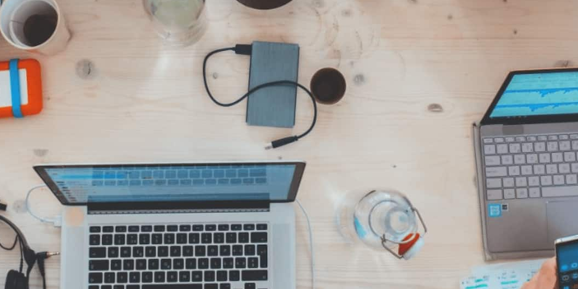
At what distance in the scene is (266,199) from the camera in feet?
3.54

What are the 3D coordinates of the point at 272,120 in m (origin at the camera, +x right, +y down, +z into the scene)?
(-0.03, -0.04, 1.11)

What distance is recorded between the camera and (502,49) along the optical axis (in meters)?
1.16

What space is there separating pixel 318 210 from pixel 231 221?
0.50 feet

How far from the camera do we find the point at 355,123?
1129mm

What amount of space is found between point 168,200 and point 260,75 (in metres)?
0.27

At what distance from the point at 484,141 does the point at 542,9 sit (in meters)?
0.28

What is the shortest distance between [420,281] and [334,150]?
0.26 m

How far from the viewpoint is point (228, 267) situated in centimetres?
108

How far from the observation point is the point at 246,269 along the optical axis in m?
1.08

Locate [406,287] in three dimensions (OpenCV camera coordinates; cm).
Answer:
(20, 24, 112)

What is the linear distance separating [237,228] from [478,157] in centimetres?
44

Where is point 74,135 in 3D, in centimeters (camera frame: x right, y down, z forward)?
(-38, -2, 109)

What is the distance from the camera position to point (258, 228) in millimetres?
1083

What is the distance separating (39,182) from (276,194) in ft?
1.35

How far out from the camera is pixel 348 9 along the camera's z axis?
3.73 feet

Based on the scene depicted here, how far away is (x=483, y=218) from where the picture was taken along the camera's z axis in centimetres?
113

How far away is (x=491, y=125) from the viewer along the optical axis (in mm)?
1131
